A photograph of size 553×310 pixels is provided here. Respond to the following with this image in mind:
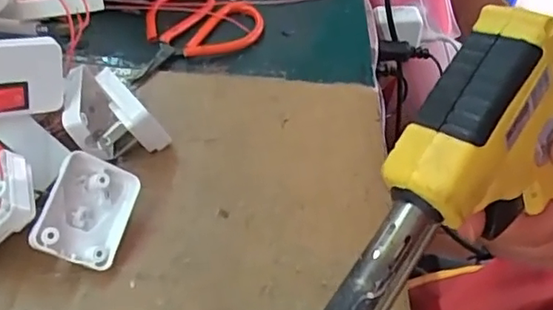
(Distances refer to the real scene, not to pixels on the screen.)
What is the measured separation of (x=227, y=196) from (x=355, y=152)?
0.084m

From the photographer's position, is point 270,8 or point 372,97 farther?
point 270,8

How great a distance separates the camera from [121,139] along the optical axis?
12.84 inches

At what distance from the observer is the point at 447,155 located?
188 mm

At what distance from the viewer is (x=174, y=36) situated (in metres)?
0.414

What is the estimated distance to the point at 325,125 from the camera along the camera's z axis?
368mm

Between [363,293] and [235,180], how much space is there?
0.157 meters

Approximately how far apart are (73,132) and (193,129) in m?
0.074

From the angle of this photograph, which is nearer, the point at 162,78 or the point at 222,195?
the point at 222,195

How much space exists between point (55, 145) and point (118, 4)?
0.154 meters

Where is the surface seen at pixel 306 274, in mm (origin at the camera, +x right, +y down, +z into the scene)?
(15, 59, 296)

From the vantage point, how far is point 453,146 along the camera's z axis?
0.189 meters

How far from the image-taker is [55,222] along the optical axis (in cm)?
28.0

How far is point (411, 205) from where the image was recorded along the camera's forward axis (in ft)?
0.643

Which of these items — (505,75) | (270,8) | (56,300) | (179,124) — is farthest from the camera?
(270,8)

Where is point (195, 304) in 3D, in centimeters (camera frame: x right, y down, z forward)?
(-3.8, 6.9, 28.1)

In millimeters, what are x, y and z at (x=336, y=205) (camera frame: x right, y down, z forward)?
(34, 28, 329)

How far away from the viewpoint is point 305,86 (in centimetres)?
39.2

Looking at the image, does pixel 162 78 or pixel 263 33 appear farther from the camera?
pixel 263 33

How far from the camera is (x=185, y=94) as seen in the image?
38.1 cm

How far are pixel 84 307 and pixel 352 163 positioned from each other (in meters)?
0.164

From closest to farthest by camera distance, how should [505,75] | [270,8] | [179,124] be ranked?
[505,75], [179,124], [270,8]

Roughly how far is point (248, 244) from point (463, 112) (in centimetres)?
14.8
